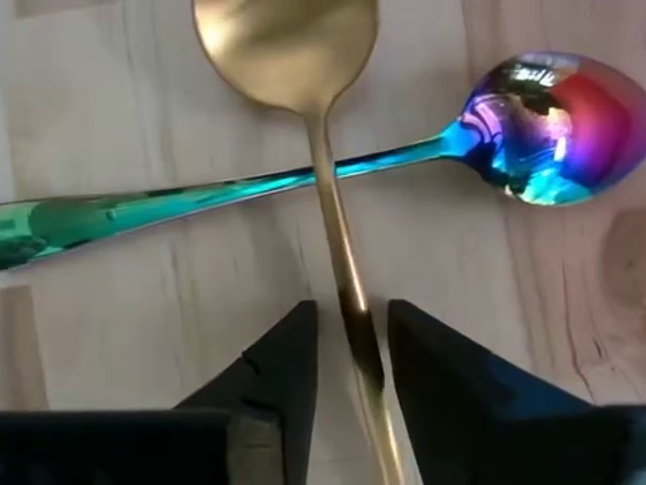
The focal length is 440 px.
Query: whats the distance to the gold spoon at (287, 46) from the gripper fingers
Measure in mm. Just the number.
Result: 65
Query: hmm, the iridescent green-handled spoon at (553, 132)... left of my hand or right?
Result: right
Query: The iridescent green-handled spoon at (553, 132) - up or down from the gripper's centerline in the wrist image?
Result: up
